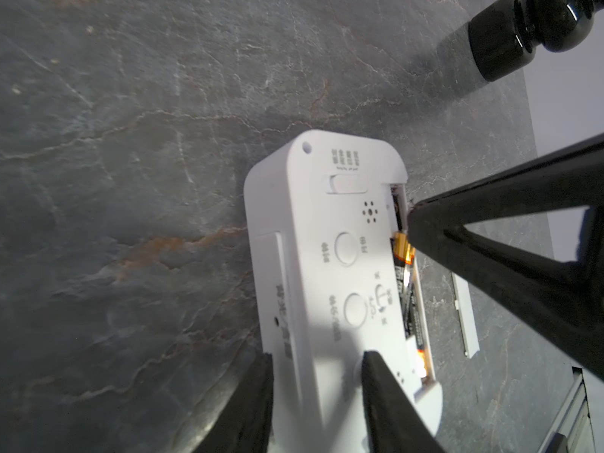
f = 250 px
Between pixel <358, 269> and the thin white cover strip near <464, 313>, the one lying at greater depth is the thin white cover strip near <464, 313>.
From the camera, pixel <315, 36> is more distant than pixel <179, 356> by 6.6cm.
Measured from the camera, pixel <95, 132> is 9.9cm away.
